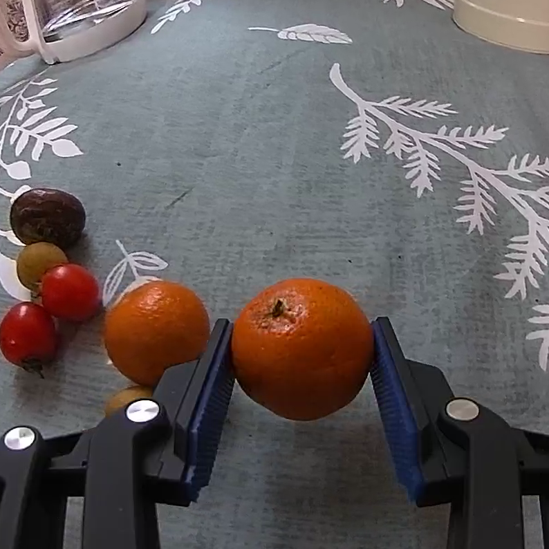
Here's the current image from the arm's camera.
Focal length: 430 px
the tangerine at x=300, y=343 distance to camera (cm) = 10.0
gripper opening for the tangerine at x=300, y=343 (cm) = 3.7
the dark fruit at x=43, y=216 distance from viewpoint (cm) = 18.3
